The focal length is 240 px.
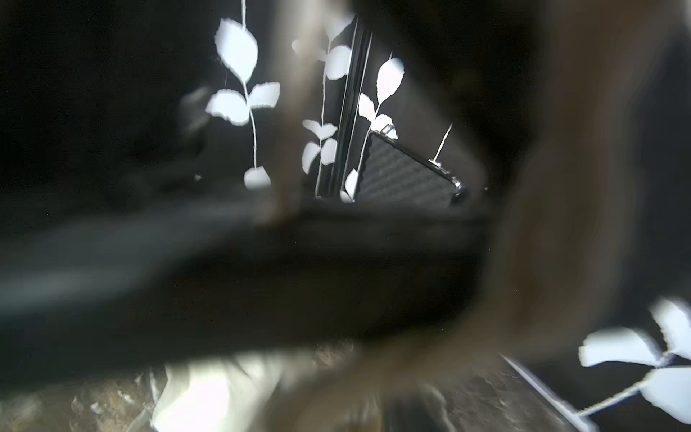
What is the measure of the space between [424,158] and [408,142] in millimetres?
77

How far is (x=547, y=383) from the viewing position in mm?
441

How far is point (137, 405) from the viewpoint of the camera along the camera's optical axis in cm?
29.7

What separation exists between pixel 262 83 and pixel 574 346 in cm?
77.9

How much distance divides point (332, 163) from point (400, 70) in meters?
0.325

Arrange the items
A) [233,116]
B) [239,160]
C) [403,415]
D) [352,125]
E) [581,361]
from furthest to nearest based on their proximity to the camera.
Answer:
[352,125] > [239,160] > [233,116] > [581,361] > [403,415]

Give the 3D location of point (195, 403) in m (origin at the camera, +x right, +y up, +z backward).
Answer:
(-0.148, -0.170, -0.242)

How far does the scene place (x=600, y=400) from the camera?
385mm

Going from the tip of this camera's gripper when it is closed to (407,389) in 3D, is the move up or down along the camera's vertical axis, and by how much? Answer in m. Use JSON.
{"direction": "up", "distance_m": 0.026}

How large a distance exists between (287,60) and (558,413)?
845mm

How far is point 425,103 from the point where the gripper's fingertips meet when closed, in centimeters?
55.9

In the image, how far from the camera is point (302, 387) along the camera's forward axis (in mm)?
77

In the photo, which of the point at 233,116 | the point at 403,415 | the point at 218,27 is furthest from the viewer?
the point at 233,116

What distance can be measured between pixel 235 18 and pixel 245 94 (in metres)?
0.128

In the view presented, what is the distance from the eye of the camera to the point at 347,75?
0.677 m

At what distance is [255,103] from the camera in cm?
58.0

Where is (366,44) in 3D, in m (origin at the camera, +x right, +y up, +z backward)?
(0.063, 0.433, -0.633)

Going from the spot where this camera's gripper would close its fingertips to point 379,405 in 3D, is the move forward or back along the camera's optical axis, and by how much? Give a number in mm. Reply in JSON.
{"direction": "back", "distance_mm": 49}

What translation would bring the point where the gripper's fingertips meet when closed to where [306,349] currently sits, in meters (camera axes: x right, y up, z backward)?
(-0.005, 0.037, 0.066)

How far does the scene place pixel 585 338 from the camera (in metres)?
0.386

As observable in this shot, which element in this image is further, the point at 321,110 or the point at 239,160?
the point at 321,110

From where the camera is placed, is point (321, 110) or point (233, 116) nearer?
point (233, 116)

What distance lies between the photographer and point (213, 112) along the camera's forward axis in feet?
1.772

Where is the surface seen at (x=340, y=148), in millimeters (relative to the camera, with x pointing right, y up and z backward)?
(-6, 221, -774)

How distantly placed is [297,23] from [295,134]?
0.232m

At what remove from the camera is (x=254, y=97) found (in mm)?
573

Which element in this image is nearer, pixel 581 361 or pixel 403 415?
pixel 403 415
